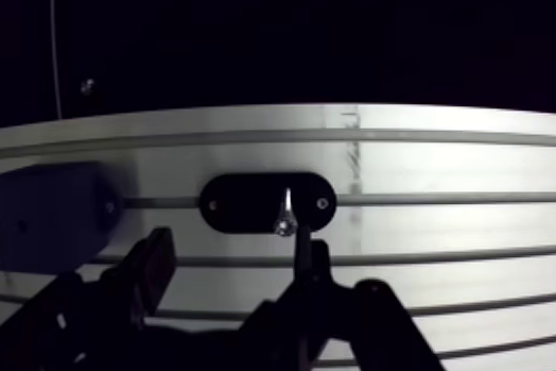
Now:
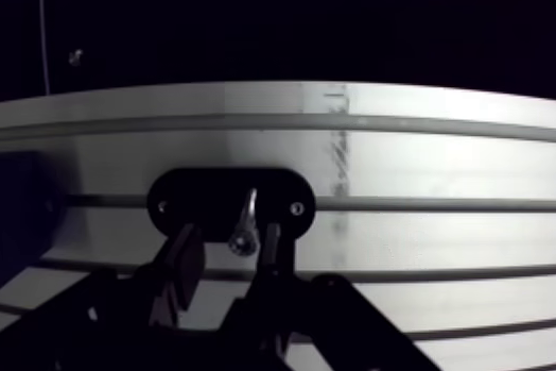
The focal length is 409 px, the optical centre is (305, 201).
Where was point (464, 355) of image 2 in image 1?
[462, 329]
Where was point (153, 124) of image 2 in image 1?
[202, 139]
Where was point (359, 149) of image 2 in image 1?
[369, 156]
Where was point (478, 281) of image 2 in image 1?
[470, 262]
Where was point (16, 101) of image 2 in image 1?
[77, 119]
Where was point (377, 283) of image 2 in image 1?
[387, 264]
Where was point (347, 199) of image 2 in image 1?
[361, 196]
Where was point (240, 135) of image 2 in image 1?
[274, 147]
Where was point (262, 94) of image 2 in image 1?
[292, 113]
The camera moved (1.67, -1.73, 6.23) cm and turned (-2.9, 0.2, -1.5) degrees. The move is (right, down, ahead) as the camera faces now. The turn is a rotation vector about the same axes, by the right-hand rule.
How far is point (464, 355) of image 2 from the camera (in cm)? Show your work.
Same point in image 1: (462, 329)
Lens distortion: too large to triangulate
Depth ≈ 28.4 cm
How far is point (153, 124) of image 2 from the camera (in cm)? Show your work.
Same point in image 1: (202, 139)
Lens distortion: too large to triangulate
Depth ≈ 24.1 cm
